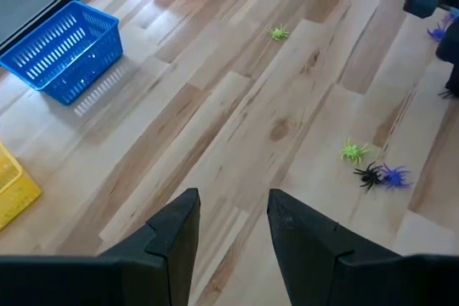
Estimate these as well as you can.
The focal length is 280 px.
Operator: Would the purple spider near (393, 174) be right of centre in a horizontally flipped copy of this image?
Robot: no
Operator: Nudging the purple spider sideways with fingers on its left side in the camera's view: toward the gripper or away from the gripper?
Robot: away from the gripper
